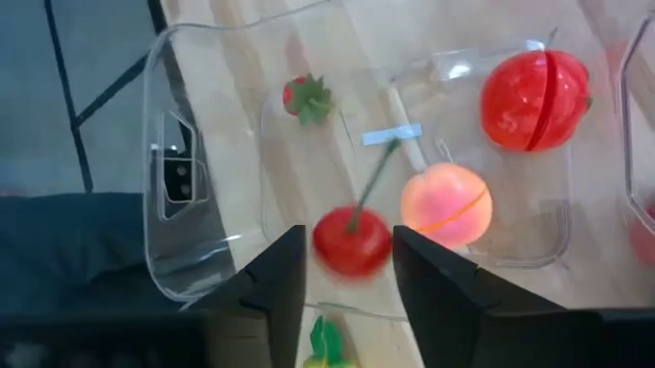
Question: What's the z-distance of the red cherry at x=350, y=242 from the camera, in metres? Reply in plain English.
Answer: The range from the camera to the red cherry at x=350, y=242 is 0.098 m.

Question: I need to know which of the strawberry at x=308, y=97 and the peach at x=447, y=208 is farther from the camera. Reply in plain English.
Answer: Of the strawberry at x=308, y=97 and the peach at x=447, y=208, the one with the larger depth is the strawberry.

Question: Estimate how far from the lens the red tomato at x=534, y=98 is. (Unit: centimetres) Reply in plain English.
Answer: The red tomato at x=534, y=98 appears at a camera distance of 16.1 cm.

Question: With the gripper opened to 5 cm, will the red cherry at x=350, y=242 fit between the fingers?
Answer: Yep

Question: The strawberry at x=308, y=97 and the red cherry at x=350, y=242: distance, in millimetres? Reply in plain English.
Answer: The distance from the strawberry at x=308, y=97 to the red cherry at x=350, y=242 is 180 mm.

